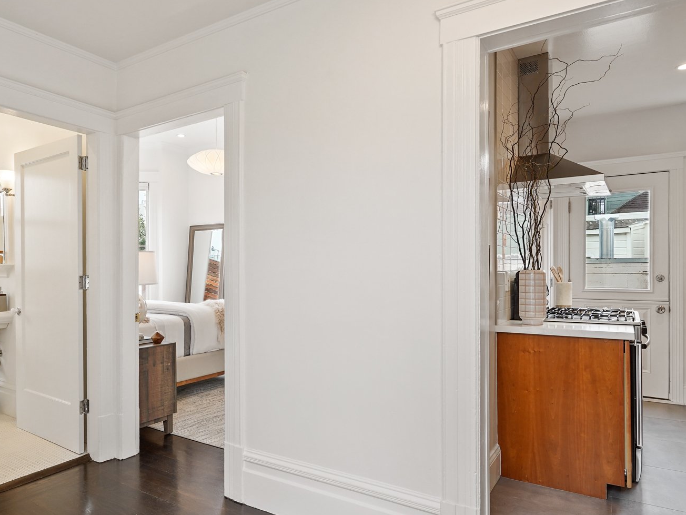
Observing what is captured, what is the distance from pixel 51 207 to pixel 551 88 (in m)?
3.81

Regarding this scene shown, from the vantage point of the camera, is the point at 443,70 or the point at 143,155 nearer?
the point at 443,70

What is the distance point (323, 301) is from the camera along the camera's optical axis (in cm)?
240

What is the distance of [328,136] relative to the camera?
2.40 metres

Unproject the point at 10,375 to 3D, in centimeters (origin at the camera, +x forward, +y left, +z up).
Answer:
(387, 269, -96)

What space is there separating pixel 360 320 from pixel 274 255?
56 centimetres

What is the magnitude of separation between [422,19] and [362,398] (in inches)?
63.5

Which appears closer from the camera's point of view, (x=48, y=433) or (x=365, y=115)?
(x=365, y=115)

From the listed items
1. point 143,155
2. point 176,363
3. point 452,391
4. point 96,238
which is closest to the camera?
point 452,391

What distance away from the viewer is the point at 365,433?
7.45 ft

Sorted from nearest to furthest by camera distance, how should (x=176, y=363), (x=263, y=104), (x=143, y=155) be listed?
(x=263, y=104), (x=176, y=363), (x=143, y=155)

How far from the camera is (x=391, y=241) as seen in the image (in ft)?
7.32

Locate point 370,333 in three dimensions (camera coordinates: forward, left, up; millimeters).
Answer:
(2277, -111, -333)

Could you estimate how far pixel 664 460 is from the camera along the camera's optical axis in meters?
3.40

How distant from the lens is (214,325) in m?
4.92

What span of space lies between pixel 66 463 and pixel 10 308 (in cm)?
165

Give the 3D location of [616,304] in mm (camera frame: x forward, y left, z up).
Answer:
(5061, -2486, -438)

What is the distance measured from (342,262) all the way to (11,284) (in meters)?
3.11

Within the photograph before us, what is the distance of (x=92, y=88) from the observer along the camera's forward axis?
309 cm

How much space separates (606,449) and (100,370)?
2.92m

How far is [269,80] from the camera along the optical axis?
2.58m

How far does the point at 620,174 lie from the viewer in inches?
197

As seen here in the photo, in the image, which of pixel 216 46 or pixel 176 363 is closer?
pixel 216 46
